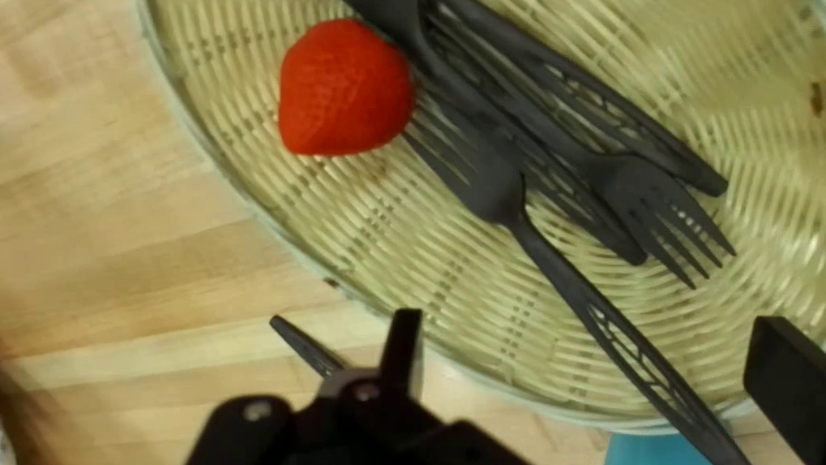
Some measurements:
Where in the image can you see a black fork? (563, 273)
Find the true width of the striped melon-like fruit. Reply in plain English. I can't see the striped melon-like fruit here.
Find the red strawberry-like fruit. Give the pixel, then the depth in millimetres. (345, 88), 189 mm
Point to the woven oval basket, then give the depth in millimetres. (769, 125), 194 mm
